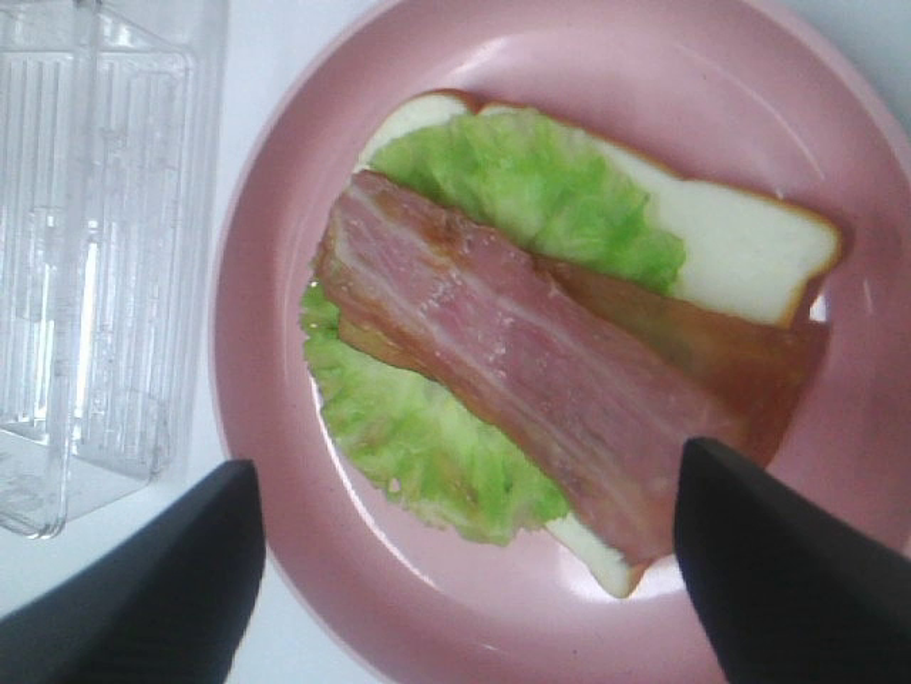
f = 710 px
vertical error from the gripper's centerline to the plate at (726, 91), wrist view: Up 60 millimetres.
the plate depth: 182 millimetres.
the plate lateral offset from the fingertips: Right 70 millimetres.
